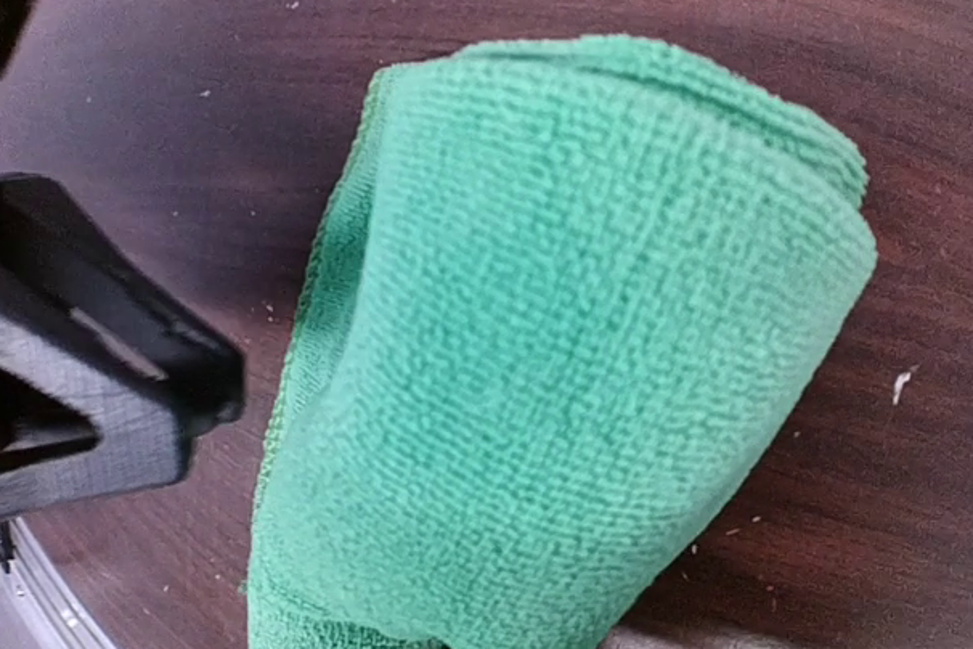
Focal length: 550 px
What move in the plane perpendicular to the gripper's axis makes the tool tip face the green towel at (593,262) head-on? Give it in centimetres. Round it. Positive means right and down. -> (1, -7)
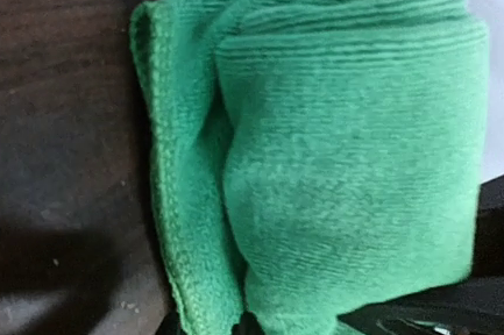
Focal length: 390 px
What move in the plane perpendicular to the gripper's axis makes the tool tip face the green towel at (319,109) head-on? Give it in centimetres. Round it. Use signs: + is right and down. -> (2, -5)
